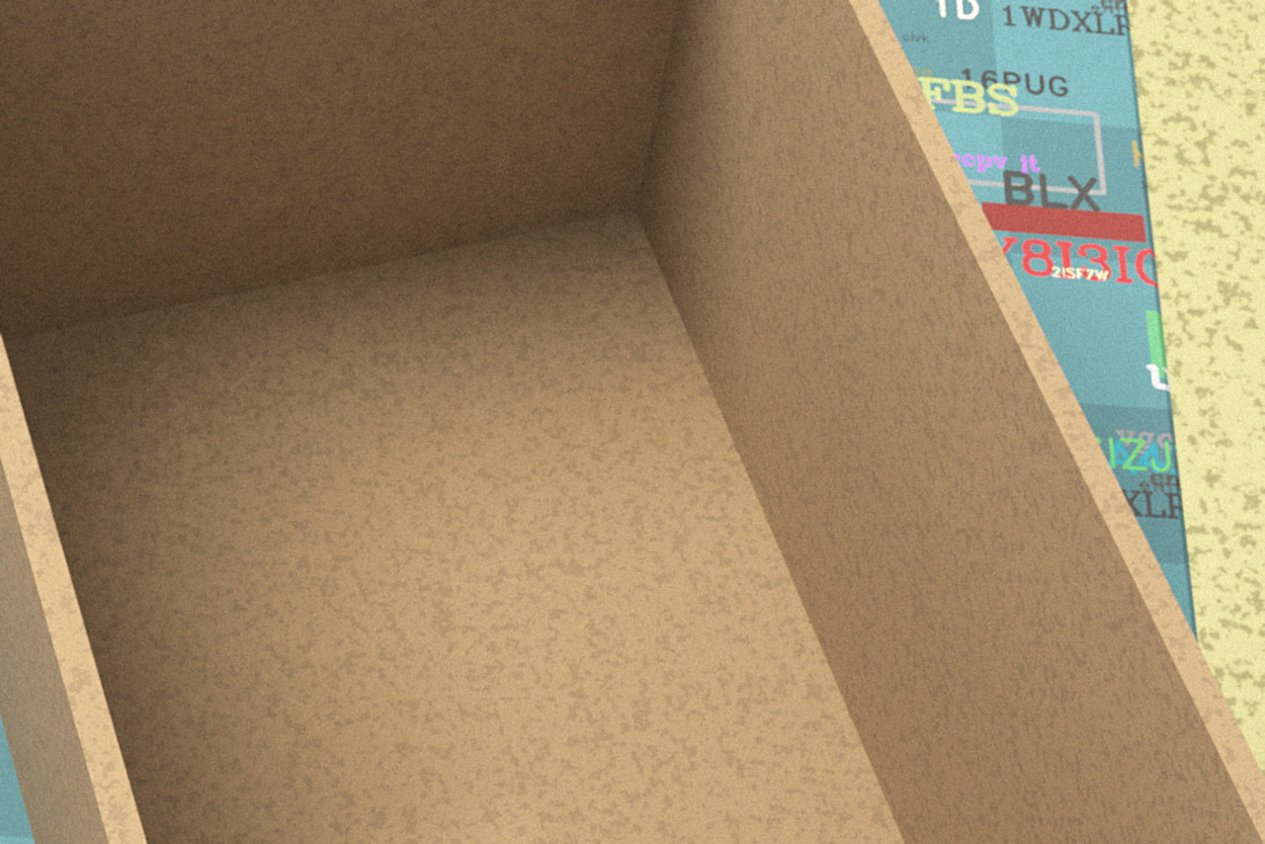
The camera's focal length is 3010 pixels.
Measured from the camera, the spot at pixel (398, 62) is 0.719 m away.
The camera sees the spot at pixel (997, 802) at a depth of 0.651 m.
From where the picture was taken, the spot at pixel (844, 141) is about 0.652 m away.
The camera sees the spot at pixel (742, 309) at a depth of 0.740 m.
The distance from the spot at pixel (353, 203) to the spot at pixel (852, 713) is 0.179 m.
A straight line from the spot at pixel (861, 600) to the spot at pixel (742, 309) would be 0.082 m long.
